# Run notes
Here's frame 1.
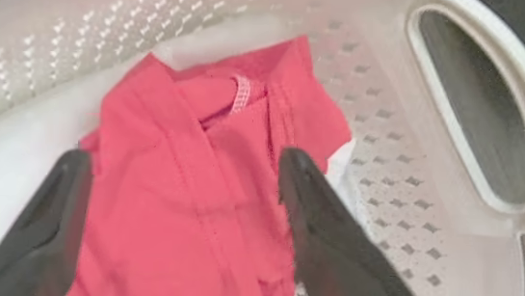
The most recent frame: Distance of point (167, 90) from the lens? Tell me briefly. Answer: The camera sees point (167, 90) at a depth of 19.2 cm.
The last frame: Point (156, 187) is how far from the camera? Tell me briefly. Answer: Point (156, 187) lies at roughly 19.4 cm from the camera.
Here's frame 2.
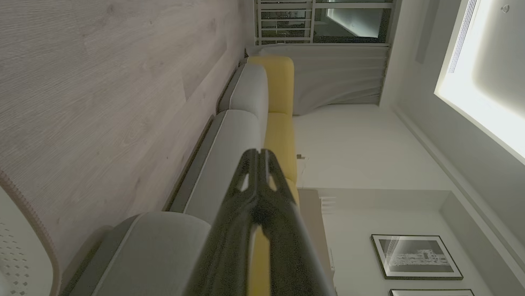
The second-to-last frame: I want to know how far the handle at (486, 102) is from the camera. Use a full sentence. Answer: Seen from the camera, the handle at (486, 102) lies at a depth of 43.0 cm.
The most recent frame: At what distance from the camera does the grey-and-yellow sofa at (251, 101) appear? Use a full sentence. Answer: The distance between the camera and the grey-and-yellow sofa at (251, 101) comes out to 204.8 cm.
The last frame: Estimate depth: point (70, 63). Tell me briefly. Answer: The camera sees point (70, 63) at a depth of 61.5 cm.
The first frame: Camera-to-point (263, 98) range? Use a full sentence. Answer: Seen from the camera, point (263, 98) lies at a depth of 19.9 cm.
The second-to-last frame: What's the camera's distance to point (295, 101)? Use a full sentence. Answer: Relative to the camera, point (295, 101) sits at a depth of 20.7 cm.
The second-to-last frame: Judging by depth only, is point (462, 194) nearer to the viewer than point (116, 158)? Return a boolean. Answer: false
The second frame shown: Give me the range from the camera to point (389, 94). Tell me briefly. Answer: The camera depth at point (389, 94) is 409.8 cm.
